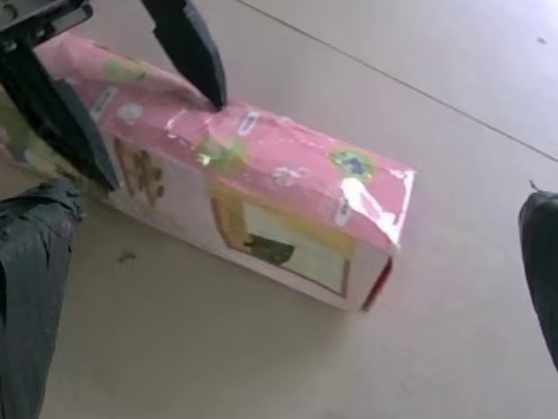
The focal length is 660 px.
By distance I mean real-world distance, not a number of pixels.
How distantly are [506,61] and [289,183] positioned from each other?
0.248m

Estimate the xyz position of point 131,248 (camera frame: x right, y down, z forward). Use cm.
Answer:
(-7.1, 1.9, 31.5)

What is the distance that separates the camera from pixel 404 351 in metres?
0.314

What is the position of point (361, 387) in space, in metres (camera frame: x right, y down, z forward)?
(0.035, 0.077, 0.299)

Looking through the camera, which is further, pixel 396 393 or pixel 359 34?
pixel 359 34

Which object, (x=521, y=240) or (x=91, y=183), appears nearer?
(x=521, y=240)

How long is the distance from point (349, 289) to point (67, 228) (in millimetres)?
220

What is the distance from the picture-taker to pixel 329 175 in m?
0.293

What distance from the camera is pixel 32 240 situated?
80mm

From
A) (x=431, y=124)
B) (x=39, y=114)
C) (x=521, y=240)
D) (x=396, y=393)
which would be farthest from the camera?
(x=431, y=124)

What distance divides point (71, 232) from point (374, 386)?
0.228m

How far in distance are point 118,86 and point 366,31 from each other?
21.1 centimetres

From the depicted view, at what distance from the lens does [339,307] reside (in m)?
0.318

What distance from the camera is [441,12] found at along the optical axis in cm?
47.7

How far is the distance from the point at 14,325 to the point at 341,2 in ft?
1.393

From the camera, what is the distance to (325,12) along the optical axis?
0.451 m

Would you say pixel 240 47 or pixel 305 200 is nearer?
pixel 305 200

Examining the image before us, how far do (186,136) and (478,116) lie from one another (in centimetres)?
21.2

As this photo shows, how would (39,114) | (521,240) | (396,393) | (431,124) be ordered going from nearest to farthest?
1. (521,240)
2. (39,114)
3. (396,393)
4. (431,124)

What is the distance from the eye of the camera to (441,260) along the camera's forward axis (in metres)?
0.349

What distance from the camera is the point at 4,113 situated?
0.296 metres

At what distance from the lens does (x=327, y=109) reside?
39.8 cm

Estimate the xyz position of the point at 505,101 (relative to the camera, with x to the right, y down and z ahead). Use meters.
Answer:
(0.145, -0.070, 0.434)
